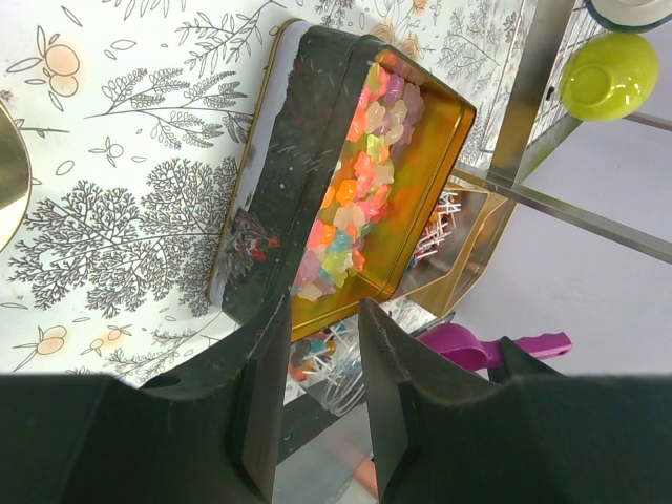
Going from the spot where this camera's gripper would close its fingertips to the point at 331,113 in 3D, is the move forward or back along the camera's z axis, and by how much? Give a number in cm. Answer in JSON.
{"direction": "forward", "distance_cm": 3.7}

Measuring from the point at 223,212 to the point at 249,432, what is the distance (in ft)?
0.573

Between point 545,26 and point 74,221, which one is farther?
point 545,26

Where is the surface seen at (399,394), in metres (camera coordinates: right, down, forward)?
(0.012, 0.023, 0.068)

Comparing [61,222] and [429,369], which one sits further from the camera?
[61,222]

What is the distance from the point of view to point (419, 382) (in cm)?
7.3

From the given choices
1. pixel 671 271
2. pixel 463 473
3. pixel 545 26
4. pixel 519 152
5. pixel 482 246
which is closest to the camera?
pixel 463 473

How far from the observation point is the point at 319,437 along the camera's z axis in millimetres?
615

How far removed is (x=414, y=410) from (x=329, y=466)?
2.675ft

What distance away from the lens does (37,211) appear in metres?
0.151

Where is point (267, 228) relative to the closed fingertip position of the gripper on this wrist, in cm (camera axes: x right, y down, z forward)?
(-3.0, -3.2, 6.7)

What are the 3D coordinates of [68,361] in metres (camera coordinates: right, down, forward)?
(-0.124, 0.051, 0.195)

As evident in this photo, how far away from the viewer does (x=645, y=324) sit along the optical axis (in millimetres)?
814

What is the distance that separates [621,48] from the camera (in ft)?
1.600

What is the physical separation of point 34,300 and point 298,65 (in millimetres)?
155

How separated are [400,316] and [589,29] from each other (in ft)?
1.482

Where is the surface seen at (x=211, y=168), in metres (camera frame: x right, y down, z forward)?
(-0.058, -0.044, 0.207)

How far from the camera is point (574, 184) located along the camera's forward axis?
86.2 cm

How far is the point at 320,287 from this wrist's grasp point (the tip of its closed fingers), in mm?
170

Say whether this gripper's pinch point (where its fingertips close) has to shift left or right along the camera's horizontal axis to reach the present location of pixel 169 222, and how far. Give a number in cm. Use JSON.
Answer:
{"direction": "left", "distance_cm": 7.6}

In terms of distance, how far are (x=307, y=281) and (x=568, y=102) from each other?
1.540ft

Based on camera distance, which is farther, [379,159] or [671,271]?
[671,271]

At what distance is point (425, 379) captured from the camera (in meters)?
0.076

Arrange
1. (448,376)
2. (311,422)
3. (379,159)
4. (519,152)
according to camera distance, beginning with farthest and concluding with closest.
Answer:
(311,422)
(519,152)
(379,159)
(448,376)

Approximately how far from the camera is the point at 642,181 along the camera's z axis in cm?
80.1

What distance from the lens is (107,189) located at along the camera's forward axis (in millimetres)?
169

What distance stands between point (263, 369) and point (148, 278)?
14.8 centimetres
